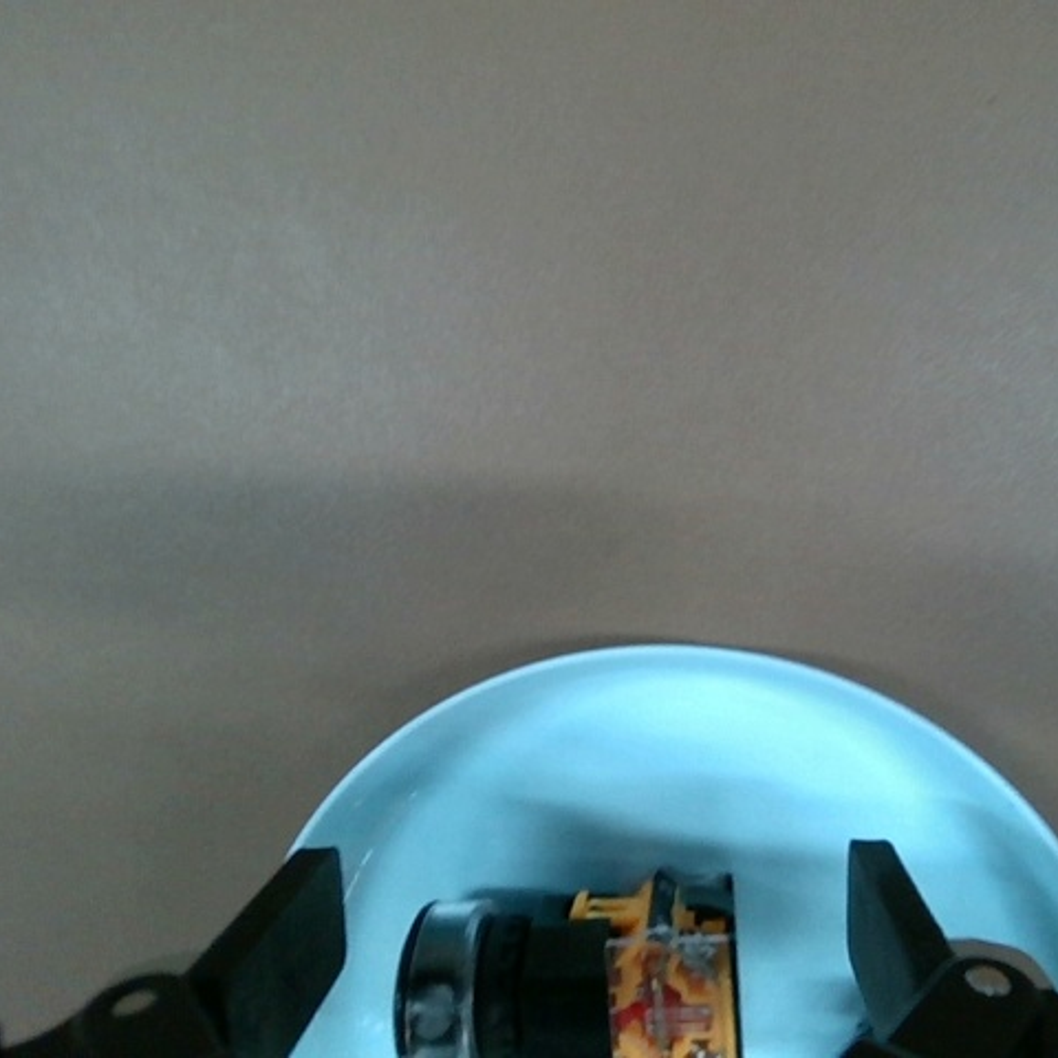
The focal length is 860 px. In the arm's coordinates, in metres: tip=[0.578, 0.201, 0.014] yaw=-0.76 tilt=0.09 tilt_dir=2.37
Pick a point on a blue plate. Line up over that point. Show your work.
Blue plate: at (591, 770)
Going straight down, the gripper lands at: (617, 815)
Gap right in the picture ≈ -0.005 m
Gap up in the picture ≈ 0.010 m
Picture right, in the arm's axes = (cos(yaw), sin(yaw)) = (cos(-0.76), sin(-0.76)) = (0.725, -0.689)
Picture up, in the arm's axes = (-sin(yaw), cos(yaw)) = (0.689, 0.725)
Move = gap right × picture right + gap up × picture up = -0.005 × (0.725, -0.689) + 0.010 × (0.689, 0.725) = (0.003, 0.011) m
New position = tip + move = (0.578, 0.201) + (0.003, 0.011) = (0.581, 0.212) m
Distance to move = √(0.003² + 0.011²) = 0.011 m
Lined up to begin with (within 0.02 m)? 0.011 < 0.02, so yes
